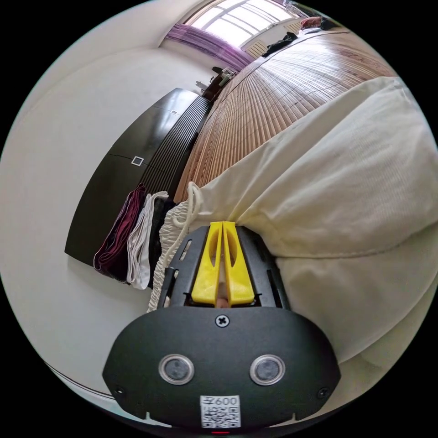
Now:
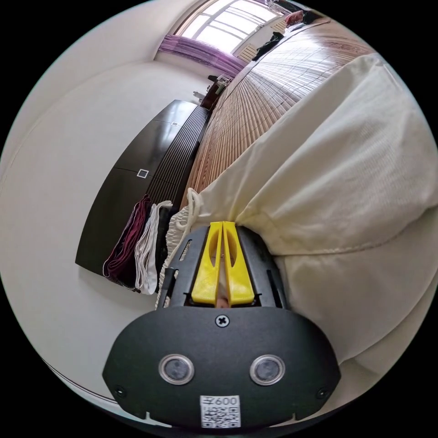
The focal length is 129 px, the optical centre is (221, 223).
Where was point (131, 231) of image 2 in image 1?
[123, 222]
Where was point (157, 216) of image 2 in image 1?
[151, 207]
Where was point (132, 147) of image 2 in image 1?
[128, 133]
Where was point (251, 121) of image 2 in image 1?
[259, 116]
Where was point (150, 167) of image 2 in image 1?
[145, 155]
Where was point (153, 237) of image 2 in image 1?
[147, 229]
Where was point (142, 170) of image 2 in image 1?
[137, 158]
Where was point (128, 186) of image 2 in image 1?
[122, 174]
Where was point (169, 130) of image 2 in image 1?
[168, 118]
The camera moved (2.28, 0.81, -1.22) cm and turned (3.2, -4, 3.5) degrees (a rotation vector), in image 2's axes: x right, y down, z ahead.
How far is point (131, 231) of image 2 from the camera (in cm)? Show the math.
In image 1: (123, 222)
Lens distortion: too large to triangulate
Depth by eye ≈ 46.8 cm
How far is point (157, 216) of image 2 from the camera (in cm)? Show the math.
In image 1: (151, 207)
Lens distortion: too large to triangulate
Depth by eye ≈ 48.5 cm
